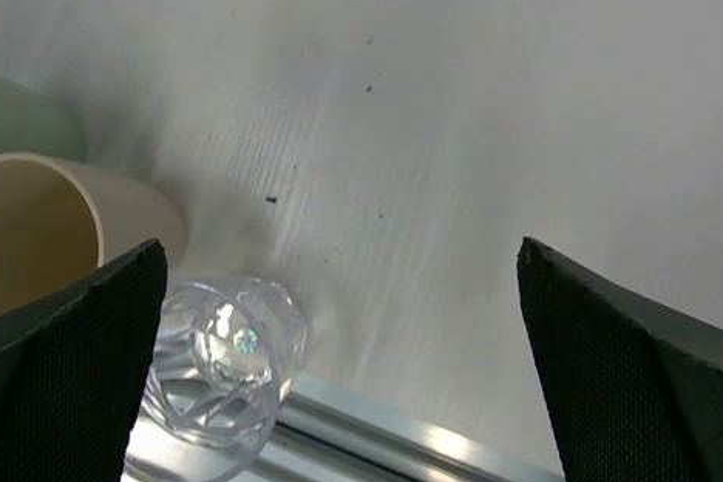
[request] Is the beige cup closer to the image's left edge than to its right edge?
[reply] Yes.
[request] Would pushing the beige cup toward the gripper mean moving it leftward in the camera's view?
[reply] No.
